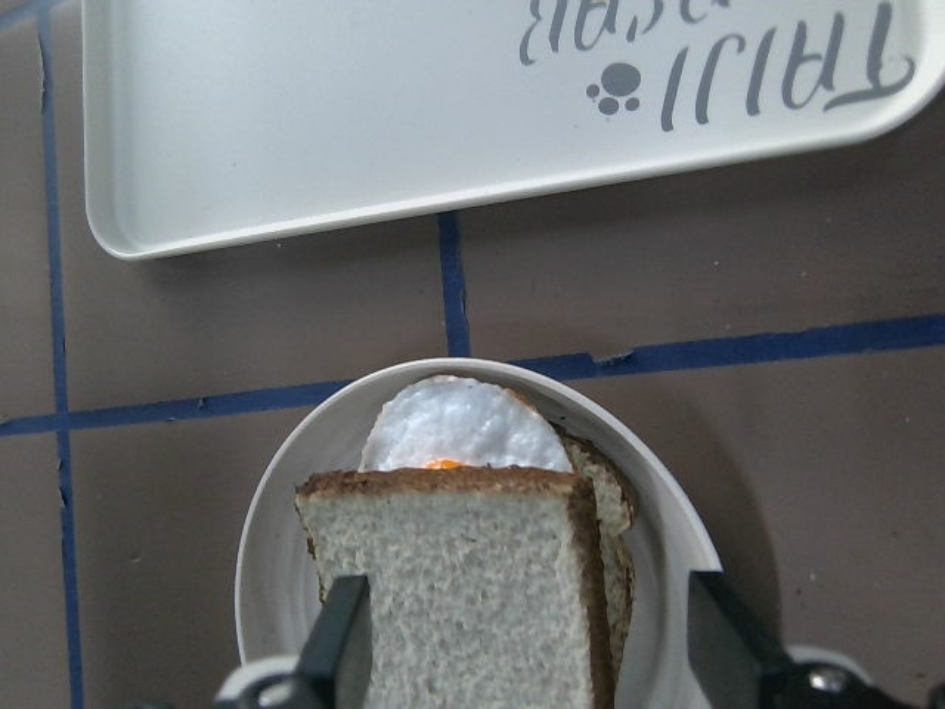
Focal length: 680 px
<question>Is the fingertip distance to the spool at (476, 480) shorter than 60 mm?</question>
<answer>I don't see a spool.</answer>
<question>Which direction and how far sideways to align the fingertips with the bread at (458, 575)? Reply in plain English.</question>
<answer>18 mm to the left, roughly.</answer>
